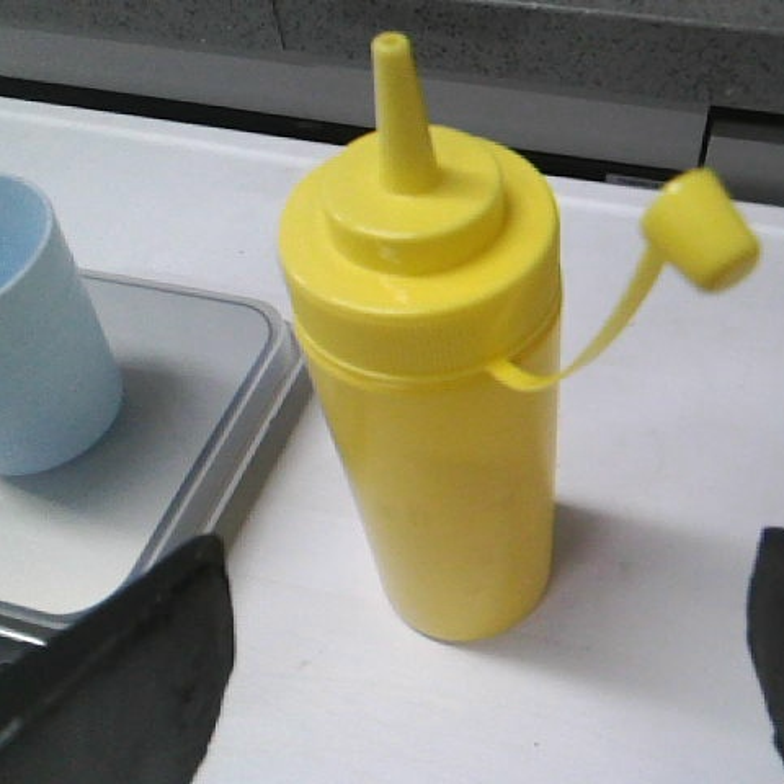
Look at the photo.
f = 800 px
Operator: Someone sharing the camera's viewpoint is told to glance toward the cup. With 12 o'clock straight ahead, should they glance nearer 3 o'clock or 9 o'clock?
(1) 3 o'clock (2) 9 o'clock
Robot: (2)
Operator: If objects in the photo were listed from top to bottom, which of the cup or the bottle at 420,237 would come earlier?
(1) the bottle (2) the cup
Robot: (1)
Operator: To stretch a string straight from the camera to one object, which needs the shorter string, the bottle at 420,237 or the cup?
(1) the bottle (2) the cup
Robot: (1)
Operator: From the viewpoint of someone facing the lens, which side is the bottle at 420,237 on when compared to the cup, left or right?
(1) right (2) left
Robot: (2)
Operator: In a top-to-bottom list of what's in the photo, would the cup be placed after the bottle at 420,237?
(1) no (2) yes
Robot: (2)
